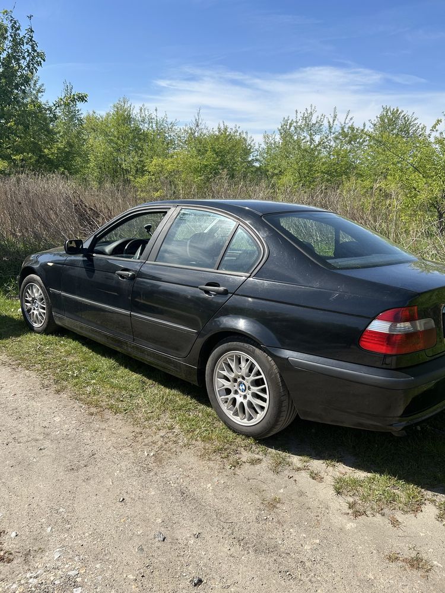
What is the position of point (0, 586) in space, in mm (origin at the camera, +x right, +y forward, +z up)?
(-1008, 2057, -1318)

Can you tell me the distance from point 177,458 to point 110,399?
111cm

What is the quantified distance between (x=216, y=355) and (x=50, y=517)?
1487 mm

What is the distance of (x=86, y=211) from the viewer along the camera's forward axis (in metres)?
11.4

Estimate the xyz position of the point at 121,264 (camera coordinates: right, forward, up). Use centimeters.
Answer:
(-95, 427, 31)

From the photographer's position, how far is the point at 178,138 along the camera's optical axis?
52469 mm

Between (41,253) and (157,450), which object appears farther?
(41,253)

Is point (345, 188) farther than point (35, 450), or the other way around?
point (345, 188)

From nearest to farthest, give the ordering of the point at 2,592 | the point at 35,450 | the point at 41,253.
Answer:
the point at 2,592, the point at 35,450, the point at 41,253

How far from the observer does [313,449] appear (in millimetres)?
3221

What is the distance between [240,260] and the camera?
336 centimetres

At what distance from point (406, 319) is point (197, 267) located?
1664 mm

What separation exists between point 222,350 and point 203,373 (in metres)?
0.42

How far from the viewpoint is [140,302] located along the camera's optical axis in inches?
156

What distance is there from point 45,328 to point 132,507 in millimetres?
3390

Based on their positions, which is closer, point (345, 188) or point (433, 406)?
point (433, 406)

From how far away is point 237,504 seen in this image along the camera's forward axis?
266 centimetres

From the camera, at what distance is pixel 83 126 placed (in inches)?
2136

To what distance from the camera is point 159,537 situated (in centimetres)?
237

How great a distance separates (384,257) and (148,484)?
229cm

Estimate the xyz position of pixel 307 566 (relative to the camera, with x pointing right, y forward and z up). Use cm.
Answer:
(41, 219, -131)

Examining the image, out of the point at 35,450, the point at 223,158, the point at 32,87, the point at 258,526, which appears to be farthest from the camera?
the point at 223,158

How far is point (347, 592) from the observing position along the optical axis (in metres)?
2.04
